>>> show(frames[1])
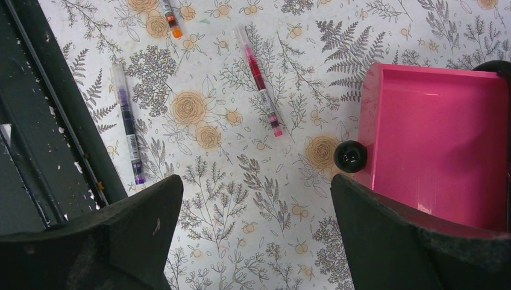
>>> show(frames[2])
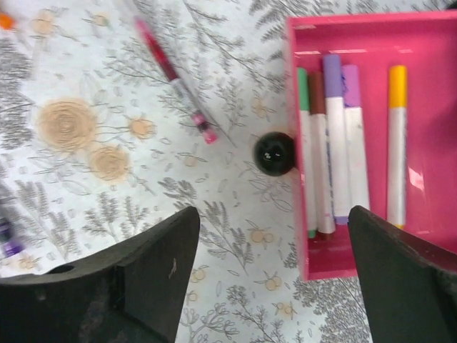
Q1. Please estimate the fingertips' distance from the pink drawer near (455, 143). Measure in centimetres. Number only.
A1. 17.1

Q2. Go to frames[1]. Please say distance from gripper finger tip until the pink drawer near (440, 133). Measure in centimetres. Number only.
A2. 21.3

